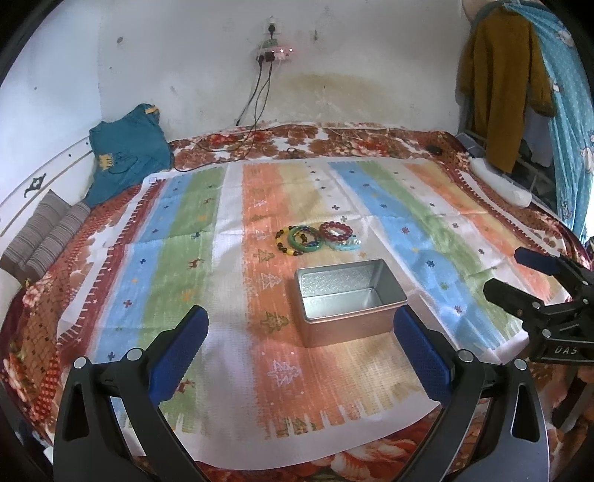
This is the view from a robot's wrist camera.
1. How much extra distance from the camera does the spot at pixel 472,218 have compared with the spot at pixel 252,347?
Depth difference is 289 millimetres.
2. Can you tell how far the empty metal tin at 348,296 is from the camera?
Estimated at 359 millimetres.
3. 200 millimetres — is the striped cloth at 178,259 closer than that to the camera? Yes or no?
No
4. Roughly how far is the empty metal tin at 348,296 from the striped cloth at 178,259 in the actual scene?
They're about 334 millimetres apart.
